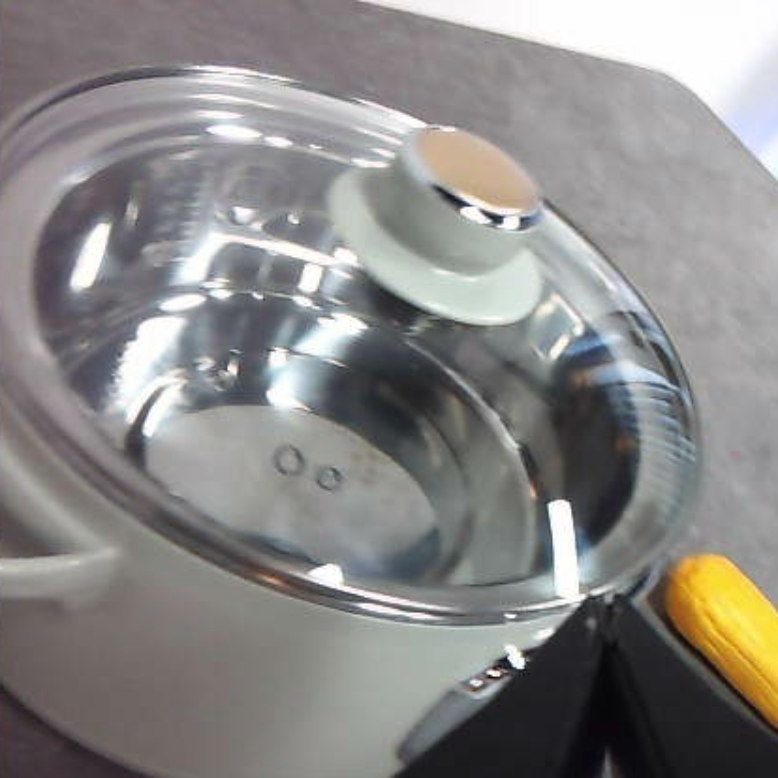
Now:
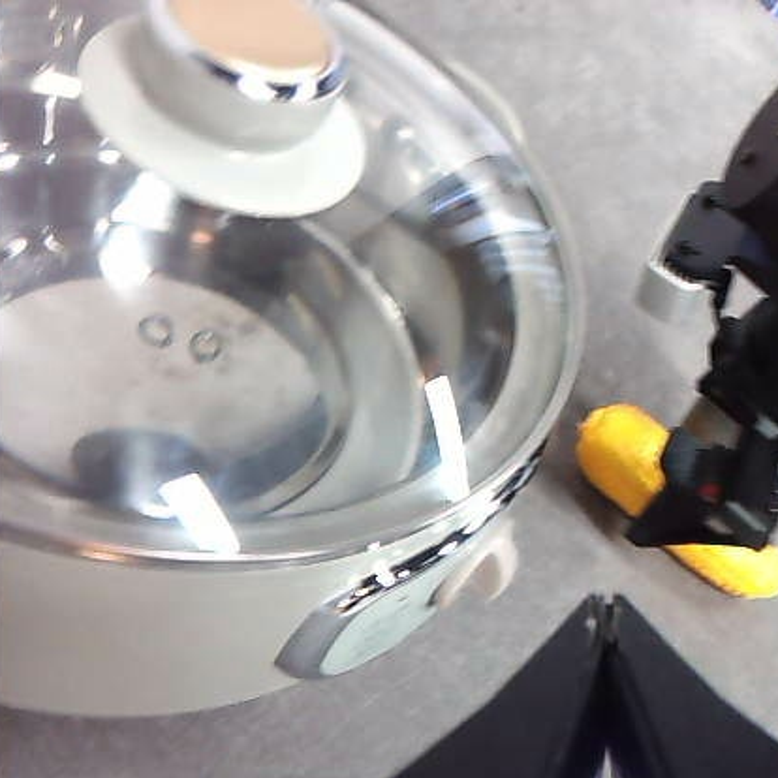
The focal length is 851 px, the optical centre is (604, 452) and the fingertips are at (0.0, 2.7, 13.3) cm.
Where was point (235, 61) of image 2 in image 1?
[463, 193]
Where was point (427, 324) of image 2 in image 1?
[547, 463]
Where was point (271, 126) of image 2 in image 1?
[476, 249]
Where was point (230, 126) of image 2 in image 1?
[443, 246]
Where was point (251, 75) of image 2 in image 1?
[472, 205]
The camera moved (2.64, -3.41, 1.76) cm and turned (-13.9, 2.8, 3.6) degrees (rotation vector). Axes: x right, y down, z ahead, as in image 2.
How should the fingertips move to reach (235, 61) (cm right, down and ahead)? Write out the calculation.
Same point in image 1: (463, 193)
Lens distortion: small
With the camera's turn undone = (463, 193) rotated by (13.9, -2.8, -3.6) degrees = (376, -48)
Parallax in x = 376 - 235 = 141 px
Pixels from centre = 376 - 604 = -228 px
Depth = (focal length * move right - pixels from centre * move ahead) / parallax = (851 * 2.64 - (-228) * 1.76) / 141 = (2246.64 - (-401.28)) / 141 = 2647.92 / 141 = 18.8 cm
Right of the camera = (x - centre x) * depth / focal length = (235 - 604) * 18.8 / 851 = -8.2 cm
Down from the camera = (y - centre y) * depth / focal length = (61 - 452) * 18.8 / 851 = -8.6 cm
Offset = (right, down, depth) - fingertips = (-8.2, -8.6, 18.8) - (0.0, 2.7, 13.3) = (-8.2, -11.3, 5.5) cm
Is that point where the fingertips would close? no
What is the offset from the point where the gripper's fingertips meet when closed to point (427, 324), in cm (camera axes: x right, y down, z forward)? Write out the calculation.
Same point in image 1: (547, 463)
Lens distortion: small
With the camera's turn undone = (547, 463) rotated by (13.9, -2.8, -3.6) degrees = (497, 258)
Parallax in x = 497 - 427 = 70 px
Pixels from centre = 497 - 604 = -107 px
Depth = (focal length * move right - pixels from centre * move ahead) / parallax = (851 * 2.64 - (-107) * 1.76) / 70 = (2246.64 - (-188.32)) / 70 = 2434.96 / 70 = 34.8 cm
Right of the camera = (x - centre x) * depth / focal length = (427 - 604) * 34.8 / 851 = -7.2 cm
Down from the camera = (y - centre y) * depth / focal length = (324 - 452) * 34.8 / 851 = -5.2 cm
Offset = (right, down, depth) - fingertips = (-7.2, -5.2, 34.8) - (0.0, 2.7, 13.3) = (-7.2, -7.9, 21.5) cm
Is that point where the fingertips would close? no
